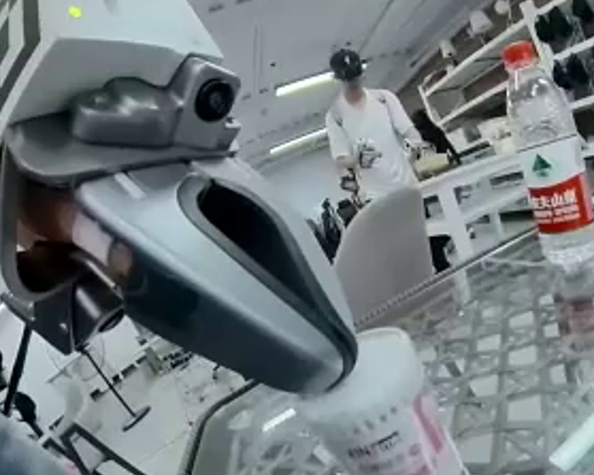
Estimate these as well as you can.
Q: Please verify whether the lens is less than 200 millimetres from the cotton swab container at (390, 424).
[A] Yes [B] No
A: A
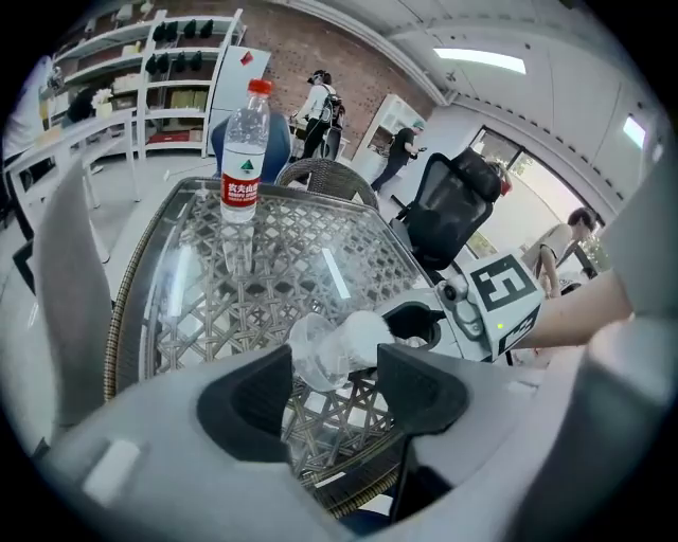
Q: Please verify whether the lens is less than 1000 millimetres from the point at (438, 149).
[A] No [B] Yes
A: A
